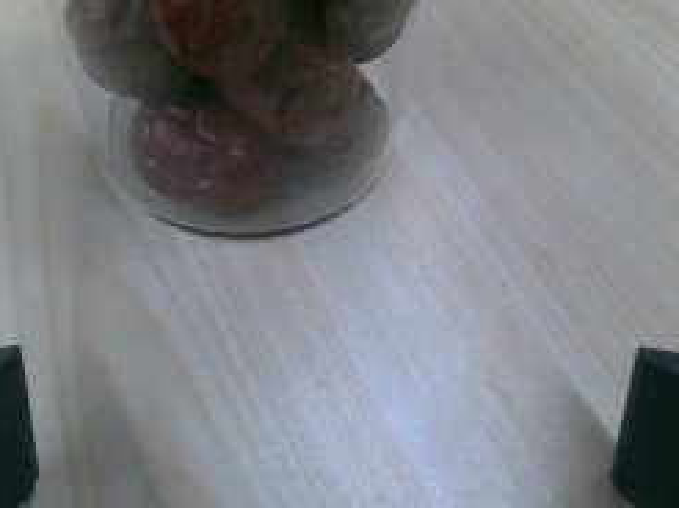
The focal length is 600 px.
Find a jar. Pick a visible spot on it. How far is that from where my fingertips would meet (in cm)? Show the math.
Where the fingertips would meet: at (316, 377), depth ≈ 11.2 cm
Jar: at (244, 89), depth ≈ 9.2 cm
Ahead = object depth − fingertip depth = 9.2 − 11.2 = -2.0 cm
Right of the fingertips ≈ -1.3 cm
Down from the fingertips ≈ -4.6 cm
Total distance = √(ahead² + right² + down²) = √((-2.0)² + (-1.3)² + (-4.6)²) = 5.2 cm
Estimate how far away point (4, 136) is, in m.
0.13
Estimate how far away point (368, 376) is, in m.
0.10
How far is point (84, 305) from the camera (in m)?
0.11
